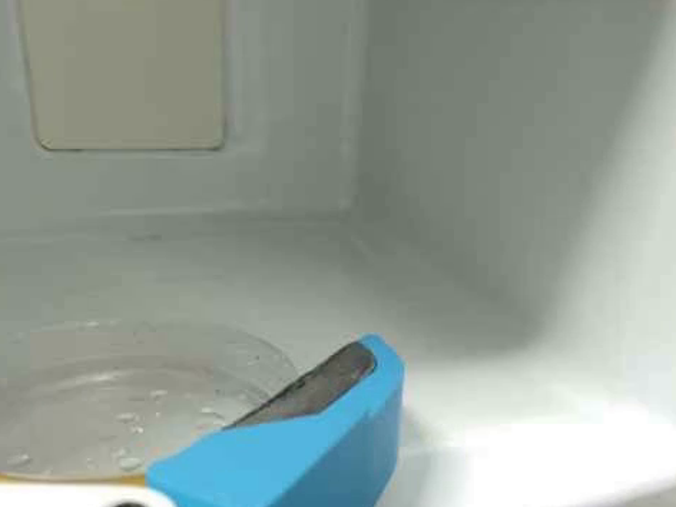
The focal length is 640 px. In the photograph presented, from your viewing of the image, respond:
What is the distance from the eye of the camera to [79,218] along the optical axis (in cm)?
35.5

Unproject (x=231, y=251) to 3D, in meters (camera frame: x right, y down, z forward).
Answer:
(-0.056, -0.001, 0.338)

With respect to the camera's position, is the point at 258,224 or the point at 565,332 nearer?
the point at 565,332

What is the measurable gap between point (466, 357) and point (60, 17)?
0.824 feet

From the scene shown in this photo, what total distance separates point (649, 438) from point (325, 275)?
16.3 centimetres

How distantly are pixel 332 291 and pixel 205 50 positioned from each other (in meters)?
0.15

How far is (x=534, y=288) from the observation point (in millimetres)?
254

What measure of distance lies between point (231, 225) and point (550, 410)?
21.9cm

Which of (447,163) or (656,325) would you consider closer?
(656,325)

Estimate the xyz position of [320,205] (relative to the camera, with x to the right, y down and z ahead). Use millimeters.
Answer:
(-11, -30, 400)

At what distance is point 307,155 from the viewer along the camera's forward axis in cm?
38.6

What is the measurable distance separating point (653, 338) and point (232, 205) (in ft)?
0.81

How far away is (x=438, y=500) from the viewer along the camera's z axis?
6.75 inches

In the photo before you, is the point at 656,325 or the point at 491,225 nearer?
the point at 656,325

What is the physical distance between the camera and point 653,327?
0.20m

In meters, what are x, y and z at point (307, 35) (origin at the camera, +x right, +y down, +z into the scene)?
(-0.017, -0.120, 0.363)

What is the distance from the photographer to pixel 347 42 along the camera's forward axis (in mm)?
373

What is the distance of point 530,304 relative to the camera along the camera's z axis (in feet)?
0.84

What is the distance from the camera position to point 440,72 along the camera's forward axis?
31.1cm

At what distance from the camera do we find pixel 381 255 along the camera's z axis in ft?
1.13

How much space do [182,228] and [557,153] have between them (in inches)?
8.30
